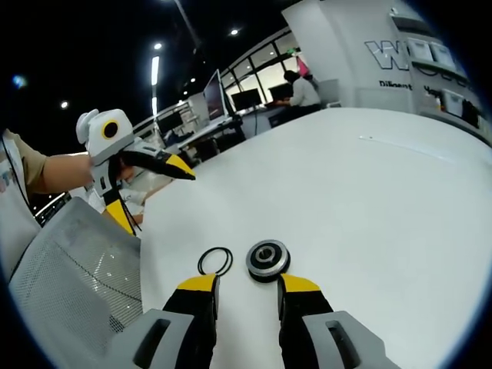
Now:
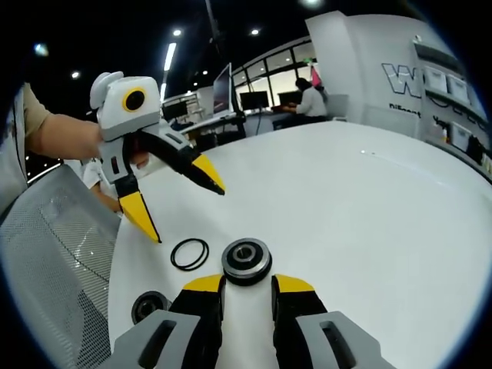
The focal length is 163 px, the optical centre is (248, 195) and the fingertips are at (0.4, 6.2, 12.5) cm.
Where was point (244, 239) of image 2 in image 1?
[264, 241]
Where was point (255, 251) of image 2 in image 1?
[275, 251]
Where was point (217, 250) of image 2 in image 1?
[240, 254]
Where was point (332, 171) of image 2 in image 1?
[334, 163]
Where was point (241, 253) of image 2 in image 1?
[262, 254]
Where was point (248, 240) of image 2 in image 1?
[267, 241]
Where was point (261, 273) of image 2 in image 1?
[281, 270]
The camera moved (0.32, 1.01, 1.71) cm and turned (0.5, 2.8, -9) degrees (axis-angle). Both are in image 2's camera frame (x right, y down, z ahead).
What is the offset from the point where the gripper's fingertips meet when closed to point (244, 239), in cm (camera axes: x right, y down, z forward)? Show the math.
Same point in image 1: (264, 241)
Lens distortion: small
With the camera's turn undone = (264, 241) rotated by (-0.5, -2.8, 9) degrees = (249, 244)
Disparity in x = 249 − 244 = 5 px, too small to triangulate
Estimated depth ≈ 14.7 cm
Right of the camera = (x − centre x) × depth ÷ focal length = (244 − 248) × 14.7 ÷ 163 = -0.4 cm
Down from the camera = (y − centre y) × depth ÷ focal length = (239 − 195) × 14.7 ÷ 163 = 4.0 cm
Offset = (right, down, depth) − fingertips = (-0.4, 4.0, 14.7) − (0.4, 6.2, 12.5) = (-0.8, -2.2, 2.2) cm
Between the fingers? no
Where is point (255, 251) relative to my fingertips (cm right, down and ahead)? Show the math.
Same point in image 1: (275, 251)
Lens distortion: small
With the camera's turn undone = (275, 251) rotated by (-0.5, -2.8, 9) degrees = (258, 255)
Disparity in y = 255 − 251 = 4 px, too small to triangulate
Estimated depth ≈ 13.1 cm
Right of the camera ≈ 0.6 cm
Down from the camera ≈ 4.7 cm
Offset = (right, down, depth) − fingertips = (0.6, 4.7, 13.1) − (0.4, 6.2, 12.5) = (0.2, -1.5, 0.6) cm
Between the fingers? maybe
